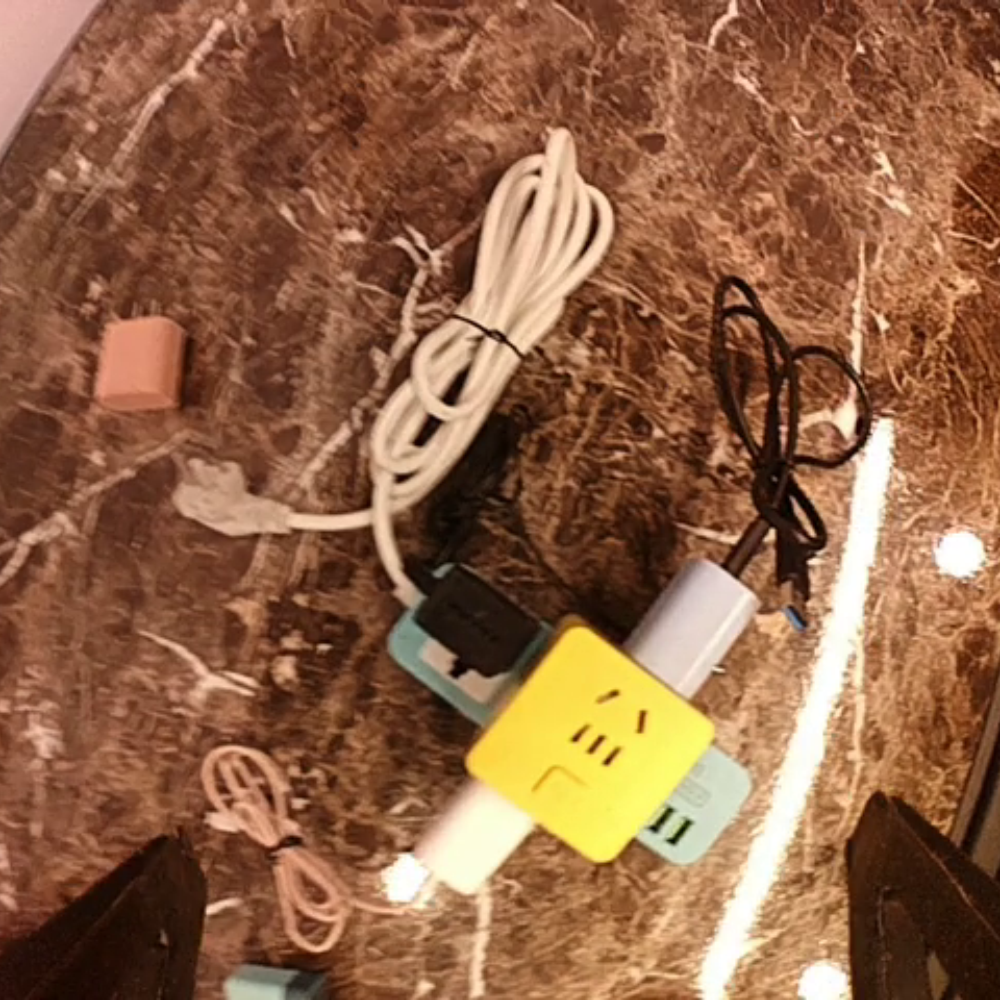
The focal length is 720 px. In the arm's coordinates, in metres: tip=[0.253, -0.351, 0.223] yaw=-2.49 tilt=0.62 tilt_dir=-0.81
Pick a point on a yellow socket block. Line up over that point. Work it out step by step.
Yellow socket block: at (592, 744)
Spot straight below the gripper: (526, 752)
Gap right in the image ≈ 0.020 m
Gap up in the image ≈ 0.002 m
Image right, in the arm's axes = (cos(yaw), sin(yaw)) = (cos(-2.49), sin(-2.49)) = (-0.795, -0.606)
Image up, in the arm's axes = (-sin(yaw), cos(yaw)) = (0.606, -0.795)
Move = gap right × image right + gap up × image up = 0.020 × (-0.795, -0.606) + 0.002 × (0.606, -0.795) = (-0.015, -0.014) m
Goal = tip + move = (0.253, -0.351) + (-0.015, -0.014) = (0.238, -0.365) m
Distance to move = √((-0.015)² + (-0.014)²) = 0.021 m
Lined up already (within 0.02 m)? 0.021 ≥ 0.02, so no
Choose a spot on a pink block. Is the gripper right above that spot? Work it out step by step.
Pink block: at (138, 376)
Spot straight below the gripper: (526, 752)
Gap right in the image ≈ -0.192 m
Gap up in the image ≈ 0.165 m
Image right, in the arm's axes = (cos(yaw), sin(yaw)) = (cos(-2.49), sin(-2.49)) = (-0.795, -0.606)
Image up, in the arm's axes = (-sin(yaw), cos(yaw)) = (0.606, -0.795)
Move = gap right × image right + gap up × image up = -0.192 × (-0.795, -0.606) + 0.165 × (0.606, -0.795) = (0.253, -0.015) m
Goal = tip + move = (0.253, -0.351) + (0.253, -0.015) = (0.506, -0.366) m
Distance to move = √(0.253² + (-0.015)²) = 0.253 m
Lined up (within 0.02 m)? 0.253 ≥ 0.02, so no
